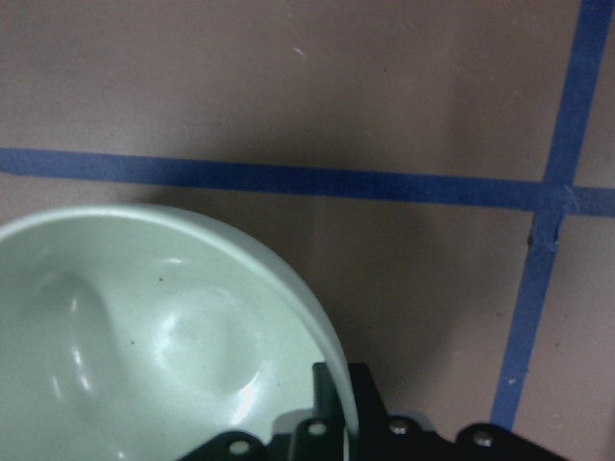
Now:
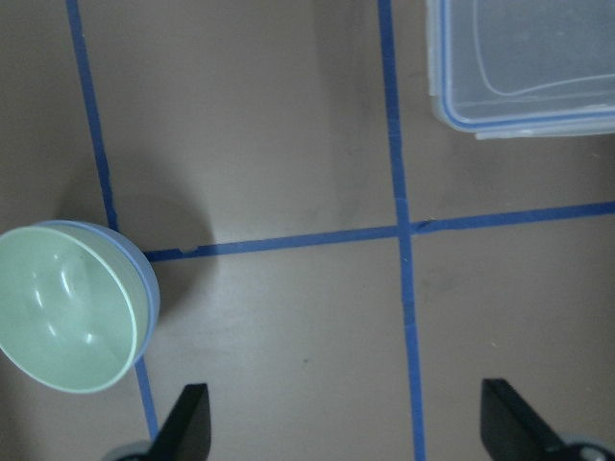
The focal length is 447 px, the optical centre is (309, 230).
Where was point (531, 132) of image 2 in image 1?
out of view
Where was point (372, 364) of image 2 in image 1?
out of view
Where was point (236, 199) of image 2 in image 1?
out of view
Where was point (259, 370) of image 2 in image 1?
out of view
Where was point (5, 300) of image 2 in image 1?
out of view
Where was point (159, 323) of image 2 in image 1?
out of view
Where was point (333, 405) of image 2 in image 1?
out of view
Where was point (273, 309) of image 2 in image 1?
out of view
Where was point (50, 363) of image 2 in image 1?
out of view
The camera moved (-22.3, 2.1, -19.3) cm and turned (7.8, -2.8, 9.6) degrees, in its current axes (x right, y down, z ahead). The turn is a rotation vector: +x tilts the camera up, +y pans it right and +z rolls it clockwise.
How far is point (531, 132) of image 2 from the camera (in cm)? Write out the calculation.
In image 1: out of view, so can't triangulate
Depth ≈ 27.6 cm
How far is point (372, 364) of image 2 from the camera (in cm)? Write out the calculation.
In image 1: out of view, so can't triangulate
Depth ≈ 39.3 cm
